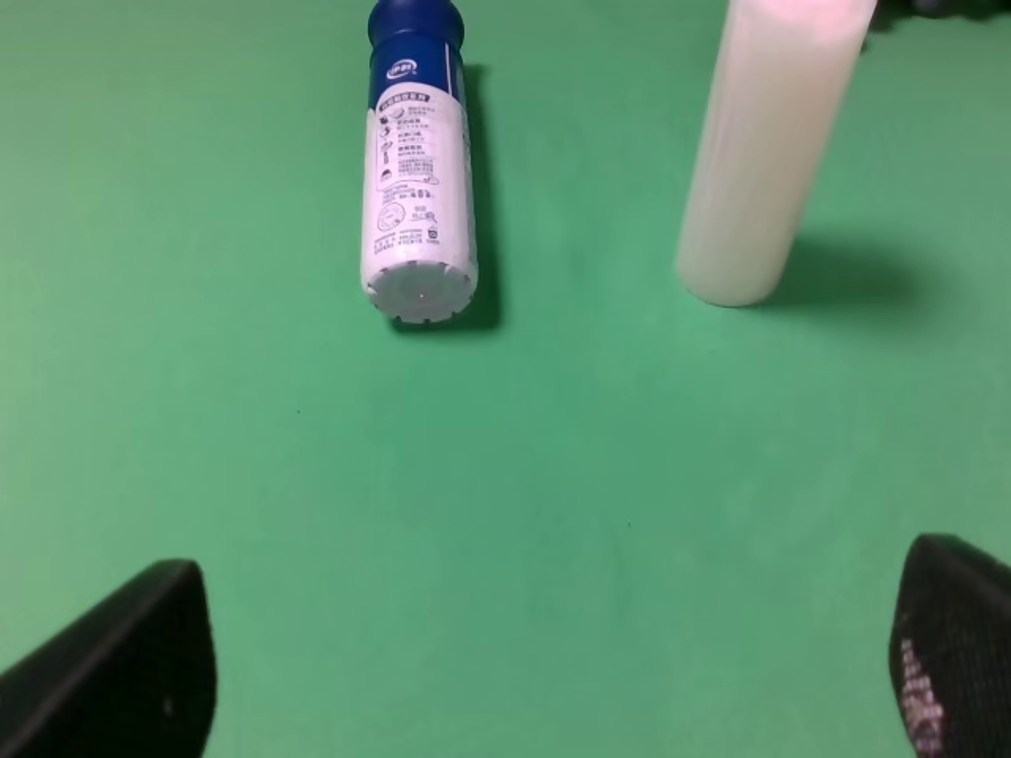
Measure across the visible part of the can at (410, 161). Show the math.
Actual size: about 4.6 cm
Opposite edges: (365, 161), (469, 161)
Size in pixels = 469 - 365 = 104 px
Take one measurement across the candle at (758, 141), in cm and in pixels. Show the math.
Actual size: about 4.5 cm
Opposite edges: (703, 124), (819, 160)
Size in pixels = sqrt((819 - 703)^2 + (160 - 124)^2) = 121 px
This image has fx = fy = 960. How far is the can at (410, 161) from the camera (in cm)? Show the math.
Distance from the camera = focal length * actual size / size in pixels = 960 * 4.6 / 104 = 42.5 cm
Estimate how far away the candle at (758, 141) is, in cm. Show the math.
Distance from the camera = focal length * actual size / size in pixels = 960 * 4.5 / 121 = 35.7 cm
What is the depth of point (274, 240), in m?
0.453
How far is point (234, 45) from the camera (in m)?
0.561
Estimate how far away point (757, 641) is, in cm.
31.9
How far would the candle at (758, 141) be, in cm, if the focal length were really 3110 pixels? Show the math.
Distance from the camera = focal length * actual size / size in pixels = 3110 * 4.5 / 121 = 115.7 cm
